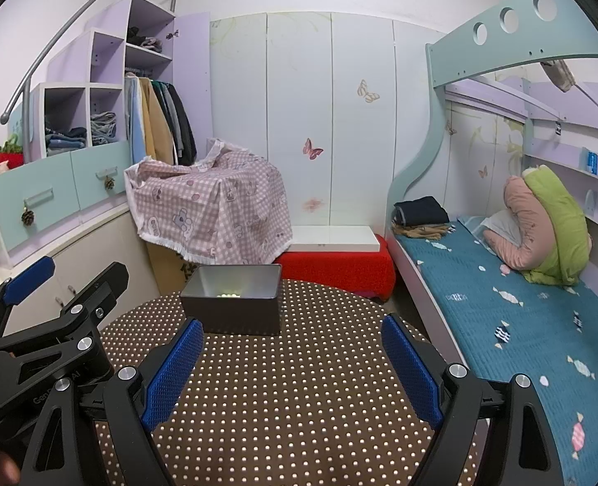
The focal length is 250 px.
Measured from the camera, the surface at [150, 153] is 103.2 cm away.
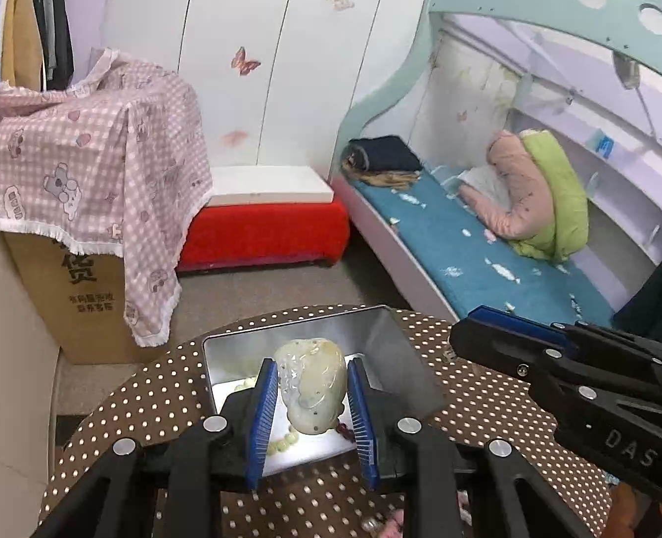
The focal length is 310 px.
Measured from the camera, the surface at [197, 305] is 115.9 cm away.
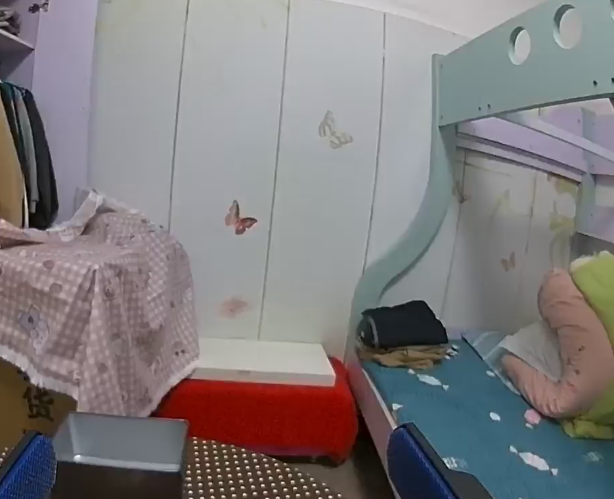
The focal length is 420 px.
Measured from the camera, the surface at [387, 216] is 173.4 cm away.
